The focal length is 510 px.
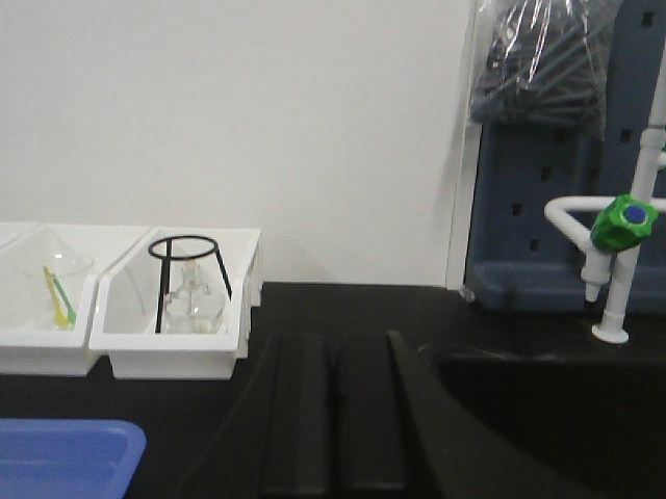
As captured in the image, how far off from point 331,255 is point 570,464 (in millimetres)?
435

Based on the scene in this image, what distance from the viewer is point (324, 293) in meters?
0.802

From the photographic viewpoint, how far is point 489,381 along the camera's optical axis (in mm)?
647

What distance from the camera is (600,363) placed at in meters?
0.644

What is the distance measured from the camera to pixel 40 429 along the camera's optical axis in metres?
0.458

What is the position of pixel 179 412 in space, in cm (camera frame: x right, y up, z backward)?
(-15.5, -18.1, -52.9)

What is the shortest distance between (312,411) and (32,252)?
2.364 ft

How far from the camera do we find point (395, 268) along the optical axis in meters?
0.833

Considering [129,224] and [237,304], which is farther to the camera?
[129,224]

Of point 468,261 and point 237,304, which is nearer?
point 237,304

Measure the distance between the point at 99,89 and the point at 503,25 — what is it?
55.8 cm

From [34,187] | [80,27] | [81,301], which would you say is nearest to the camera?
[81,301]

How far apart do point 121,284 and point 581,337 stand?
587mm

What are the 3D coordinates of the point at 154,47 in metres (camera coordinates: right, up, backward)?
(-0.247, 0.262, -0.725)

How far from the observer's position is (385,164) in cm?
77.8

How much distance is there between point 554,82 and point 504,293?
0.284 m

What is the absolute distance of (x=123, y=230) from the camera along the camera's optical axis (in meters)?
0.744

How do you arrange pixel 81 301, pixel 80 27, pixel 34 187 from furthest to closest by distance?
pixel 34 187 → pixel 80 27 → pixel 81 301

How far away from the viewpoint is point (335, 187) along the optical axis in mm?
789

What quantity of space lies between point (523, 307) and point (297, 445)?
0.706 metres

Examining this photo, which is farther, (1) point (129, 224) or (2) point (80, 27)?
(1) point (129, 224)

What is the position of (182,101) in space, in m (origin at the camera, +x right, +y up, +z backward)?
(-0.215, 0.192, -0.748)

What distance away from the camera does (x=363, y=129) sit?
0.761 meters
